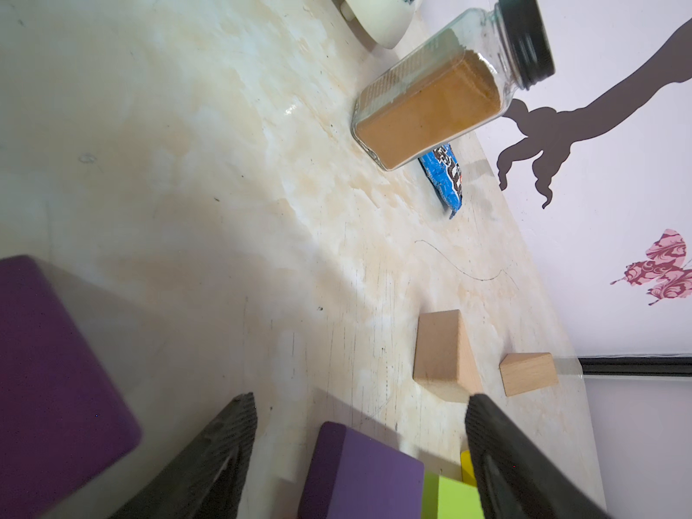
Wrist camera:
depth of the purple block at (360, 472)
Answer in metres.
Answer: 0.117 m
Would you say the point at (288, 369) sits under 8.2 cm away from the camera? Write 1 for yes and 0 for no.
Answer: 0
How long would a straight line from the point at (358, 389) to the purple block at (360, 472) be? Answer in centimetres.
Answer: 3.4 cm
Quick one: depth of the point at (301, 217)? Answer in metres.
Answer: 0.138 m
